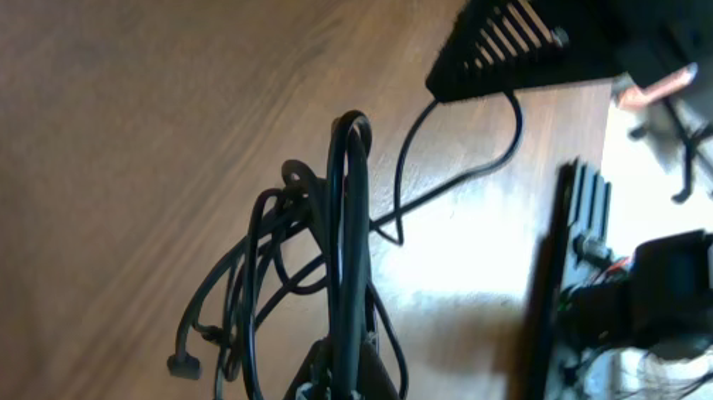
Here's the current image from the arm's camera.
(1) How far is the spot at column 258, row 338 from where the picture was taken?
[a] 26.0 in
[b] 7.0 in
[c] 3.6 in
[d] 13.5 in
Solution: d
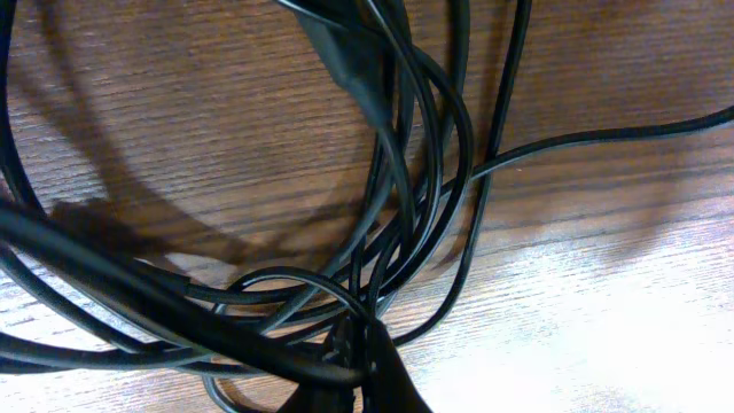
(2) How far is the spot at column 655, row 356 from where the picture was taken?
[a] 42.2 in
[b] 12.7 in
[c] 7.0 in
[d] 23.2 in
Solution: c
